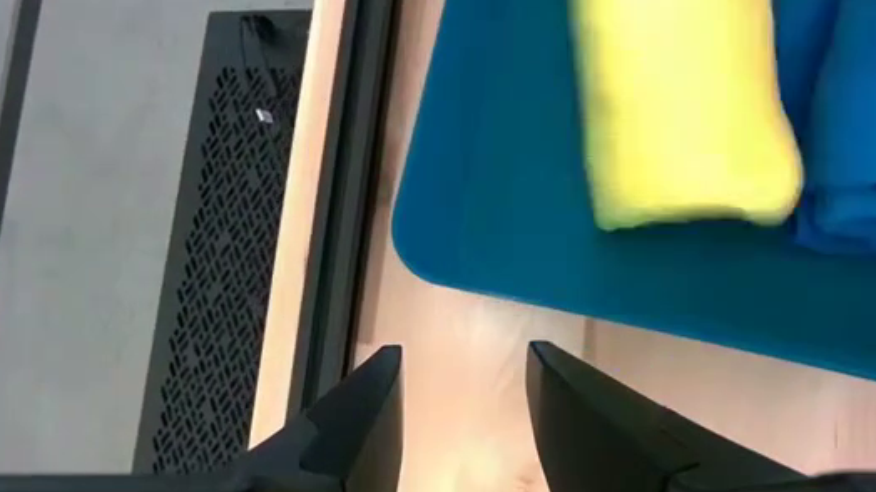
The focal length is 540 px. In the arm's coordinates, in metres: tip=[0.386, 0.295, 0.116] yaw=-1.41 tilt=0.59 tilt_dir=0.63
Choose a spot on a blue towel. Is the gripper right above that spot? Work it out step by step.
Blue towel: at (858, 14)
Where the gripper would land: (520, 367)
Offset right in the picture ≈ 0.114 m
Offset up in the picture ≈ 0.111 m
Picture right, in the arm's axes = (cos(yaw), sin(yaw)) = (cos(-1.41), sin(-1.41)) = (0.160, -0.987)
Picture up, in the arm's axes = (-sin(yaw), cos(yaw)) = (0.987, 0.160)
Move = offset right × picture right + offset up × picture up = 0.114 × (0.160, -0.987) + 0.111 × (0.987, 0.160) = (0.128, -0.095) m
Target = tip + move = (0.386, 0.295) + (0.128, -0.095) = (0.514, 0.200) m
Distance to move = √(0.128² + (-0.095)²) = 0.159 m
Lined up (within 0.02 m)? 0.159 ≥ 0.02, so no
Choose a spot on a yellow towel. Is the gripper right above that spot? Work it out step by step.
Yellow towel: at (691, 144)
Where the gripper would land: (520, 367)
Offset right in the picture ≈ 0.058 m
Offset up in the picture ≈ 0.067 m
Picture right, in the arm's axes = (cos(yaw), sin(yaw)) = (cos(-1.41), sin(-1.41)) = (0.160, -0.987)
Picture up, in the arm's axes = (-sin(yaw), cos(yaw)) = (0.987, 0.160)
Move = offset right × picture right + offset up × picture up = 0.058 × (0.160, -0.987) + 0.067 × (0.987, 0.160) = (0.075, -0.047) m
Target = tip + move = (0.386, 0.295) + (0.075, -0.047) = (0.461, 0.248) m
Distance to move = √(0.075² + (-0.047)²) = 0.089 m
Lined up (within 0.02 m)? 0.089 ≥ 0.02, so no
